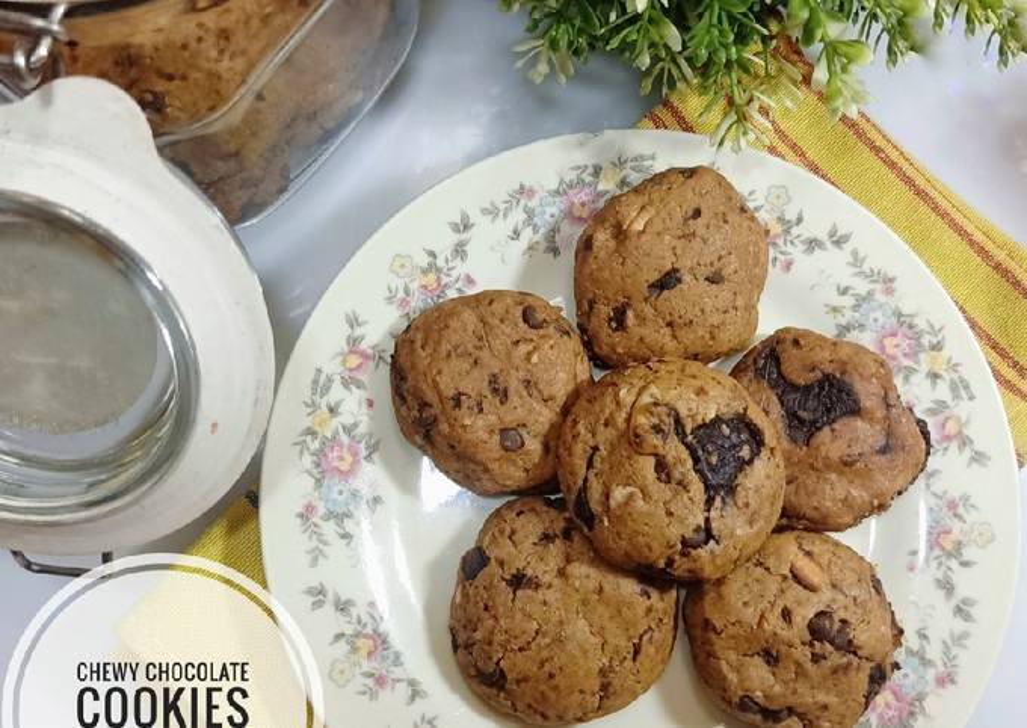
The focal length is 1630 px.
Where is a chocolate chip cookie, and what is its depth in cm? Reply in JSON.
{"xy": [672, 468], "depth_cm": 44.4}
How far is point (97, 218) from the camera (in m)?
0.40
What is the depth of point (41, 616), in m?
0.53
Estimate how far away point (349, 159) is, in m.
0.54
